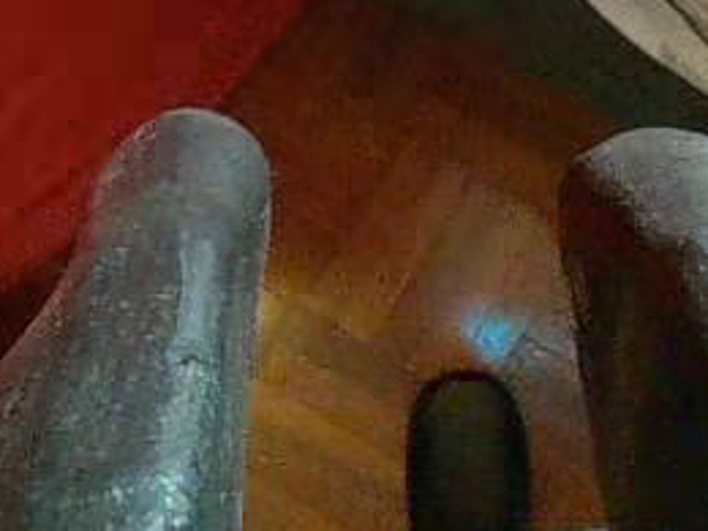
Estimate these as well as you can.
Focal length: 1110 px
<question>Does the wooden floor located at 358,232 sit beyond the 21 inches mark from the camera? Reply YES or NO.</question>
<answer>YES</answer>
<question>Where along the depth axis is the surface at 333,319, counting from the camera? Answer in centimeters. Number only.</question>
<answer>68.8</answer>
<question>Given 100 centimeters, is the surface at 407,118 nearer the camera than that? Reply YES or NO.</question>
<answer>YES</answer>
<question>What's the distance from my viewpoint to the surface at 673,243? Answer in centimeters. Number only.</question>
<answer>7.9</answer>
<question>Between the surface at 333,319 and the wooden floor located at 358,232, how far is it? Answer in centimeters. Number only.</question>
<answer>5.6</answer>
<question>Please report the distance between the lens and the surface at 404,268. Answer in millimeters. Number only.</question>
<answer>687</answer>
